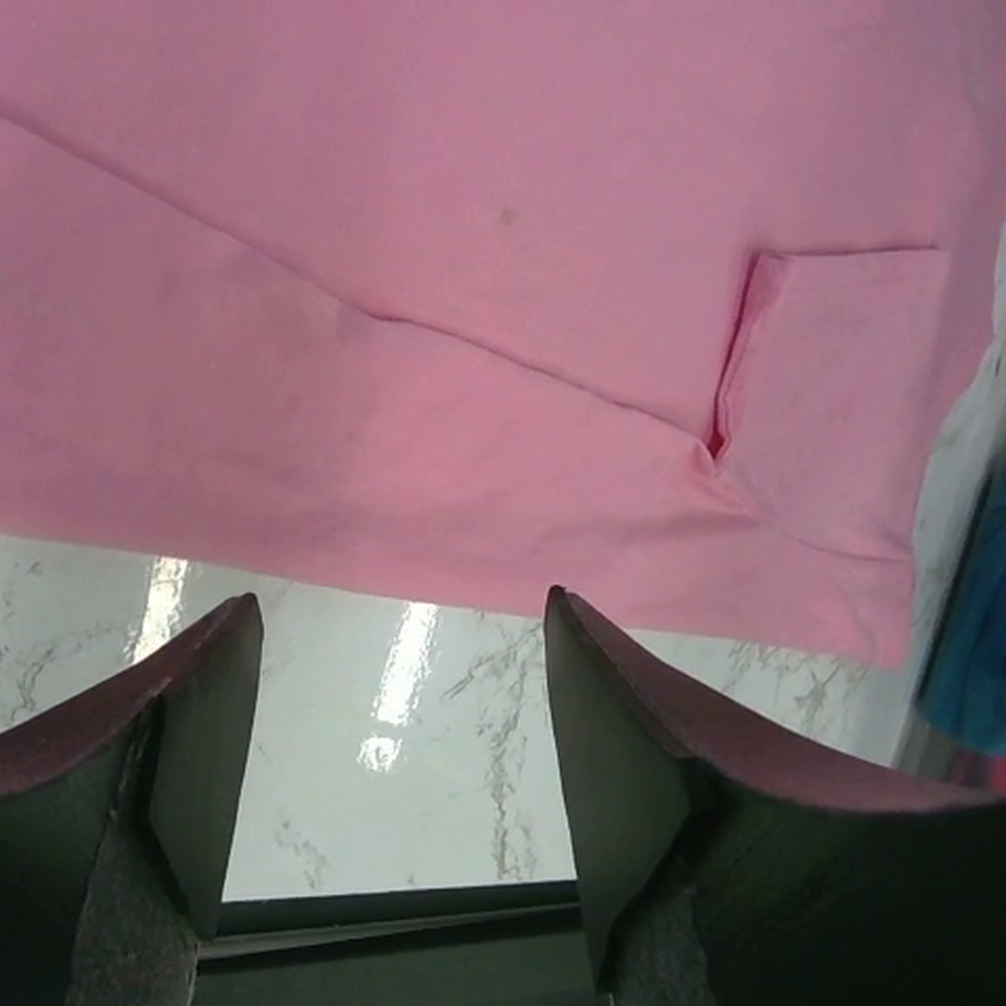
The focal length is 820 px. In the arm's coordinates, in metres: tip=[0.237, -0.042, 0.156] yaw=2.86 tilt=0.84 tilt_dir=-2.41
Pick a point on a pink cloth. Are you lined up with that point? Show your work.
Pink cloth: at (334, 292)
Going straight down, the gripper lands at: (178, 491)
Gap right in the image ≈ 0.059 m
Gap up in the image ≈ 0.067 m
Image right, in the arm's axes = (cos(yaw), sin(yaw)) = (cos(2.86), sin(2.86)) = (-0.961, 0.278)
Image up, in the arm's axes = (-sin(yaw), cos(yaw)) = (-0.278, -0.961)
Move = gap right * image right + gap up * image up = 0.059 * (-0.961, 0.278) + 0.067 * (-0.278, -0.961) = (-0.075, -0.048) m
New position = tip + move = (0.237, -0.042) + (-0.075, -0.048) = (0.162, -0.090) m
Distance to move = sqrt((-0.075)^2 + (-0.048)^2) = 0.089 m
Lined up (within 0.02 m)? 0.089 >= 0.02, so no
